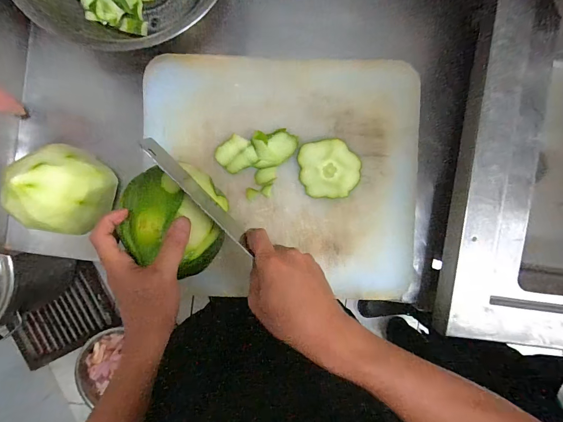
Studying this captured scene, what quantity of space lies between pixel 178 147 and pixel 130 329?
257 mm

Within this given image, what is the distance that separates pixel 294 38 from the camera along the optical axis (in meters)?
0.530

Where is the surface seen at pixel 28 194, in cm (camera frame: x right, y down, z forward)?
(-27.1, -1.7, 33.2)

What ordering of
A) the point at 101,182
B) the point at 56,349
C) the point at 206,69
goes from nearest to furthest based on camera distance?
the point at 101,182 → the point at 206,69 → the point at 56,349

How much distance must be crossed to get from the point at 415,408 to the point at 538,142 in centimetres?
38.1

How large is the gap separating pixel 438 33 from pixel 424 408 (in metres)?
0.470

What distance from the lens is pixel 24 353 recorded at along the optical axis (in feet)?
3.693

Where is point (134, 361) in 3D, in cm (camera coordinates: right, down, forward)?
(-13.6, 13.9, 29.1)

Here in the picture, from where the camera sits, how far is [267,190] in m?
0.466

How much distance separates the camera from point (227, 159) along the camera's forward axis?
453mm

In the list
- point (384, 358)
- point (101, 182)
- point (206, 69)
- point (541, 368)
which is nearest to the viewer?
point (384, 358)

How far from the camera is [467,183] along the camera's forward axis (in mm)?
418

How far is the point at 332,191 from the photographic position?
45.1 cm

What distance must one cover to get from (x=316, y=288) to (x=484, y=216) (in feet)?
0.862

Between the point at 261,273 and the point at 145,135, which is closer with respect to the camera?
the point at 261,273

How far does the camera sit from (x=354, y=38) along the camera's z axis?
515 millimetres

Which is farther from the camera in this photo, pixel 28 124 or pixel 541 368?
pixel 541 368

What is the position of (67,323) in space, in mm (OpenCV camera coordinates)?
(-825, 432, 1202)

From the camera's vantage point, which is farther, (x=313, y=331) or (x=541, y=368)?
(x=541, y=368)

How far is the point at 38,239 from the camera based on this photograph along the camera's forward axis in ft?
1.574

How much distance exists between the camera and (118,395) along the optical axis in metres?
0.283

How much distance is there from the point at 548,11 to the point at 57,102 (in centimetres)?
69.4

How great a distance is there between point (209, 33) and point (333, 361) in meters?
0.493
